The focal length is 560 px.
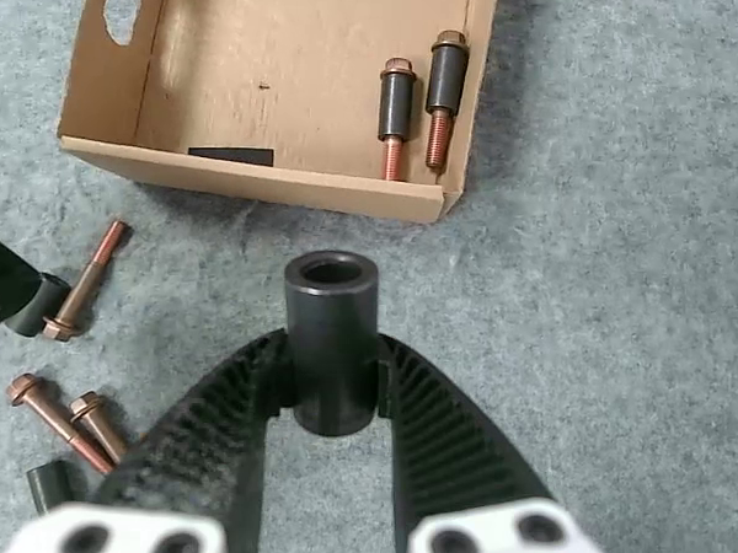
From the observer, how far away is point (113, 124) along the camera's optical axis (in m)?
0.310

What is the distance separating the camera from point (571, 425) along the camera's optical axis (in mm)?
302

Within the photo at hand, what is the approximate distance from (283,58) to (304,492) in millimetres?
250

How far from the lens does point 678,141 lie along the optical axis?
1.019 ft

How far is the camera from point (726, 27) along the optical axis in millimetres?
313

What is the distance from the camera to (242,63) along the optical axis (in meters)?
0.333

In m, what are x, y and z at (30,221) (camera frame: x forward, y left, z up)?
(0.334, 0.202, 0.033)

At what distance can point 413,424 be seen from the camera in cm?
10.6

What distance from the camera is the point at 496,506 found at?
0.276 feet

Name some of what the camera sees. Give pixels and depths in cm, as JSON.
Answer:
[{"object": "black sleeve", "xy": [332, 312], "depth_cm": 11.9}, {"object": "cardboard box", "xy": [278, 183], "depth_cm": 26.4}]

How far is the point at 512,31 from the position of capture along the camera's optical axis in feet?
1.058

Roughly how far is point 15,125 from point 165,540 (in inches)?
13.77

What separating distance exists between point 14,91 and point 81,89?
3.89 inches

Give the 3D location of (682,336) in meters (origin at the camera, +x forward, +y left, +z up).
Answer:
(0.302, -0.168, -0.032)

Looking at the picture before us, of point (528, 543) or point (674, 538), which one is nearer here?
point (528, 543)

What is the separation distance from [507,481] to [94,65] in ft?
0.961

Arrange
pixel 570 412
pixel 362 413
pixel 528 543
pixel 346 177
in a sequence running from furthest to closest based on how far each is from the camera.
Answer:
pixel 570 412, pixel 346 177, pixel 362 413, pixel 528 543

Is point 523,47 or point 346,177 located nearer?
point 346,177
